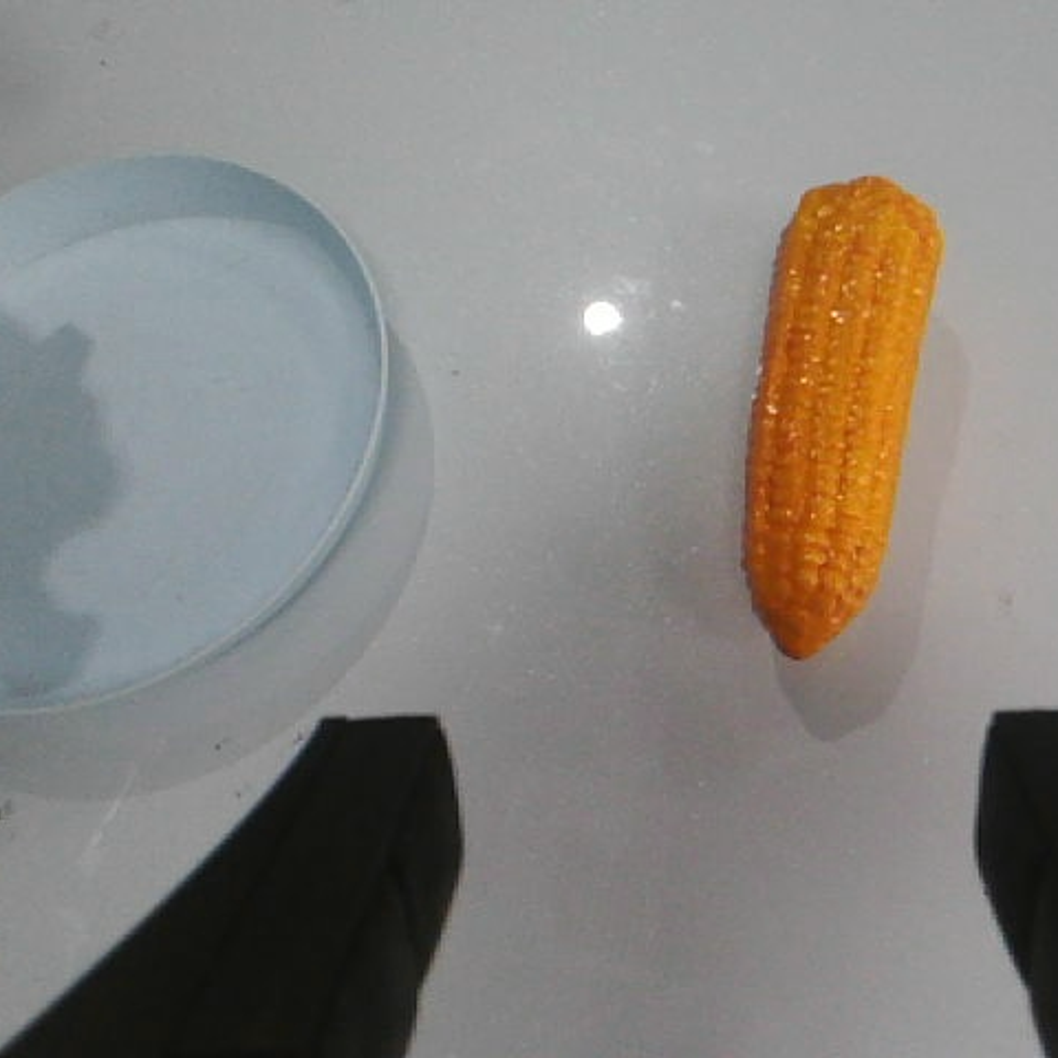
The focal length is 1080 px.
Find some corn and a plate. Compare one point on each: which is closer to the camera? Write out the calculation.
Corn: pixel (862, 243), depth ≈ 29.4 cm
Plate: pixel (192, 369), depth ≈ 35.3 cm
Compare the depths: 29.4 < 35.3
Closer: corn
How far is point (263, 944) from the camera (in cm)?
7.8
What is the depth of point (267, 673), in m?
0.31
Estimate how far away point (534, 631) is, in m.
0.31
